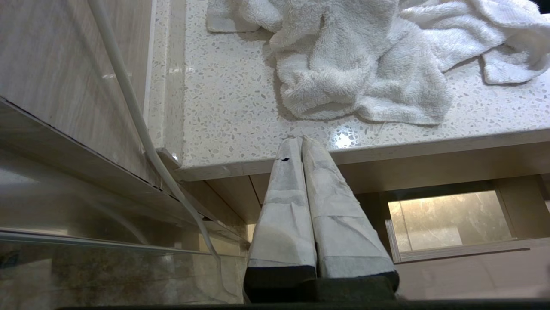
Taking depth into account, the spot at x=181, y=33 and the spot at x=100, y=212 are 0.175 m apart.
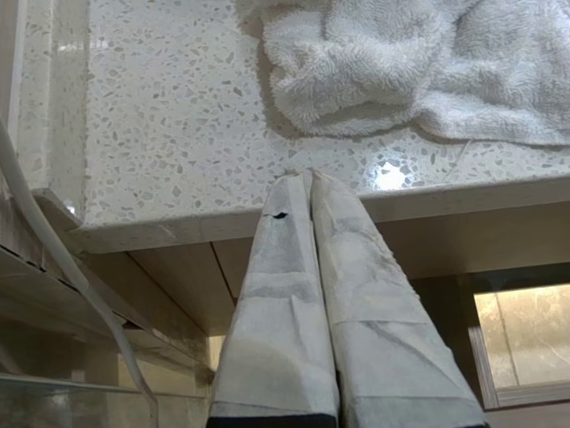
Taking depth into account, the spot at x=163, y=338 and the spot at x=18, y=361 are 0.219 m apart.
